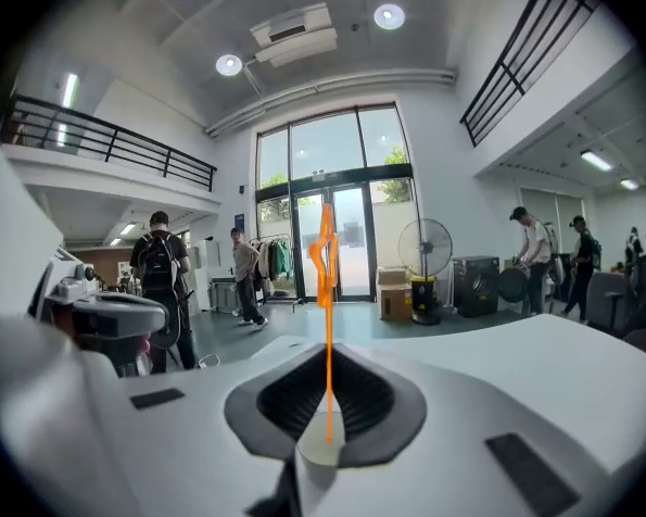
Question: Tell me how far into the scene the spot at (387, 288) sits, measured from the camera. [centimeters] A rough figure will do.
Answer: 239

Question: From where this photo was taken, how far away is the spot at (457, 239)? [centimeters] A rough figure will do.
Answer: 254

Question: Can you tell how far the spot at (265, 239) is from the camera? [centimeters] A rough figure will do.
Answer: 385

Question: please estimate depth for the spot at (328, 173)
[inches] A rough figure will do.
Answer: 132

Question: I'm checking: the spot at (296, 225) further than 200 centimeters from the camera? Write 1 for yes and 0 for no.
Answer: 1

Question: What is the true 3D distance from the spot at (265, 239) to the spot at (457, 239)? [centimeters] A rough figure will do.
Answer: 412

